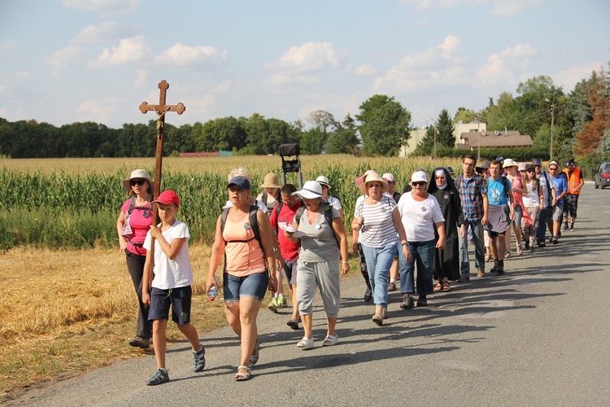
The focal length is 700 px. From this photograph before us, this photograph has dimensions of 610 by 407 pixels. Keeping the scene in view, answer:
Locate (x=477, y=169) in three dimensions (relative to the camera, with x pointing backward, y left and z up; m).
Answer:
(-13.95, -3.40, 0.67)

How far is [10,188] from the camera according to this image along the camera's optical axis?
20.9 meters

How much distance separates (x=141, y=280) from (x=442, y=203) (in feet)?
17.3

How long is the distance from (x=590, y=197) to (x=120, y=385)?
33.5m

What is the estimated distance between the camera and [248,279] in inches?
255

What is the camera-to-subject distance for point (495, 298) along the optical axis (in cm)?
1000

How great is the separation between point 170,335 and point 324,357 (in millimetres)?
2163

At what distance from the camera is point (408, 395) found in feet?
18.7

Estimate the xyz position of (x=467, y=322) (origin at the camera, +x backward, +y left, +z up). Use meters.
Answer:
(-8.47, -1.95, -1.43)

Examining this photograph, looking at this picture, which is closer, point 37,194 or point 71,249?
point 71,249

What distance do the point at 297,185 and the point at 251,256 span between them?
42.2 ft

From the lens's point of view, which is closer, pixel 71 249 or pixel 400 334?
pixel 400 334

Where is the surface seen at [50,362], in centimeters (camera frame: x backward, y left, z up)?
(-711, 257, -160)

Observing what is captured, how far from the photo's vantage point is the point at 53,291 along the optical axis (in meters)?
10.6

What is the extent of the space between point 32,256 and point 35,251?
90 cm

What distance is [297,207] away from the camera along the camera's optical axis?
860 cm

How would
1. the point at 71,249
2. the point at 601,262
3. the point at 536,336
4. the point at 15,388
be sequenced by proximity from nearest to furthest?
the point at 15,388 → the point at 536,336 → the point at 601,262 → the point at 71,249

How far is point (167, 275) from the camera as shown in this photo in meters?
6.36

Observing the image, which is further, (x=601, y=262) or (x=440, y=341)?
(x=601, y=262)

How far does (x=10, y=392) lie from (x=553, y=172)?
14.5m

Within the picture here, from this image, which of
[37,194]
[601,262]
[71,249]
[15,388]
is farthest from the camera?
[37,194]

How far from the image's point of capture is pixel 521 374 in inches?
244

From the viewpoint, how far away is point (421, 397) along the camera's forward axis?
5609mm
